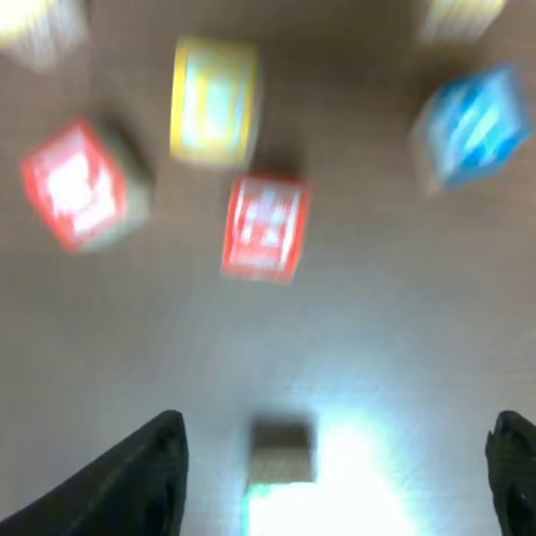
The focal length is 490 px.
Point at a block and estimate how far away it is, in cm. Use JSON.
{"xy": [87, 180], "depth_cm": 18.0}
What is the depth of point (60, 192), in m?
0.180
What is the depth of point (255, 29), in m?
0.204
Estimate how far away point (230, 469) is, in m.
0.226
